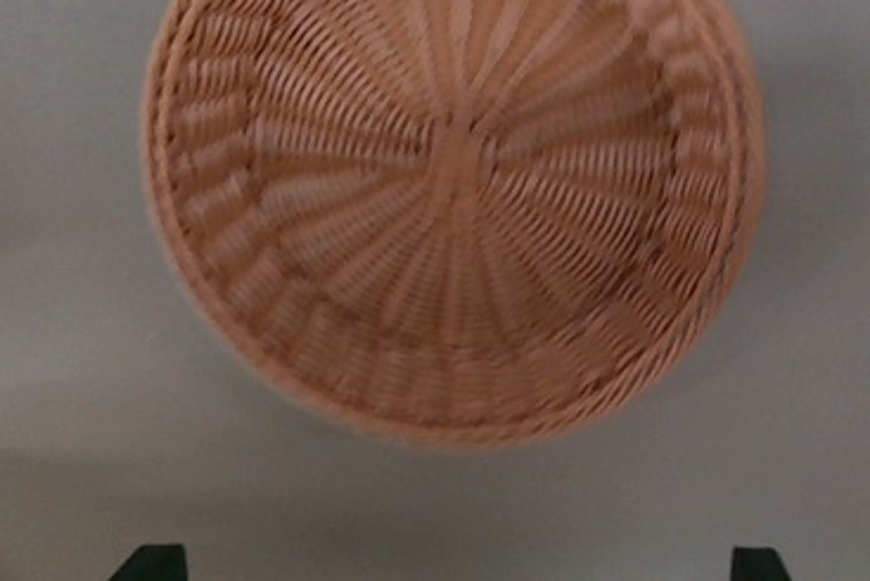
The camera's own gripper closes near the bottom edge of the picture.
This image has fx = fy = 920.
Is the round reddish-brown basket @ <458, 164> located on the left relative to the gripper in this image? yes
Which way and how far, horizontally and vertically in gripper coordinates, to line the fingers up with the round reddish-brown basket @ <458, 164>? You'd move 2.5 cm left and 5.2 cm up.
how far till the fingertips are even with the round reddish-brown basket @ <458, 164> That'd be 32.5 cm.
